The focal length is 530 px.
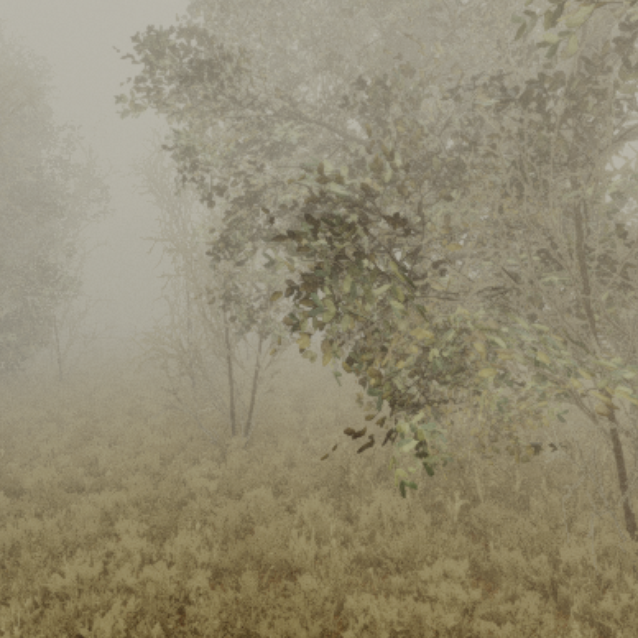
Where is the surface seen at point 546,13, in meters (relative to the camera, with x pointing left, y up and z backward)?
(-2.18, 2.94, -4.81)

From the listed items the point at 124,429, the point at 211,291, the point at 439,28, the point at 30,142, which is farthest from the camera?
the point at 30,142

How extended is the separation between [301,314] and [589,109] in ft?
14.3

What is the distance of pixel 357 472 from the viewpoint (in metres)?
8.89

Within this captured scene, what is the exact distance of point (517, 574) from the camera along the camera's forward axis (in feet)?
21.4

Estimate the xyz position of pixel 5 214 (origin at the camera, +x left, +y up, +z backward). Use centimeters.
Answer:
(1134, 382, -1793)

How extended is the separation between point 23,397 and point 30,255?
18.0 ft

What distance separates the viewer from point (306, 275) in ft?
20.0

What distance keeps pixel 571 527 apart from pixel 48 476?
341 inches

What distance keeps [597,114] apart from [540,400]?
3714mm

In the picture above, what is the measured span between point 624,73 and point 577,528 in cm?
553

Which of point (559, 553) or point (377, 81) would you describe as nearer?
point (559, 553)

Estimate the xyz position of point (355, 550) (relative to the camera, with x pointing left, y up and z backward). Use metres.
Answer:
(-0.44, -2.89, -7.36)

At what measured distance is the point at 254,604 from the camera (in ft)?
19.7

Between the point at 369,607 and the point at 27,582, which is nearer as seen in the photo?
the point at 369,607

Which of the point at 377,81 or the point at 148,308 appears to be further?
the point at 148,308

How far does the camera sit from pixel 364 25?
11153 mm

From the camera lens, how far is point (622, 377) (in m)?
5.75

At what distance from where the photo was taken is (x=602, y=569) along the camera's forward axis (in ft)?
22.1

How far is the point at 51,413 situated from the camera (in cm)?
1564

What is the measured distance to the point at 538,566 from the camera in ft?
21.2

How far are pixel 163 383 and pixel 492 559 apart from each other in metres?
15.5

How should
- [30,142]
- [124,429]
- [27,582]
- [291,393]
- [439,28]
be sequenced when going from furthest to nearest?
[30,142] > [291,393] > [124,429] > [439,28] > [27,582]
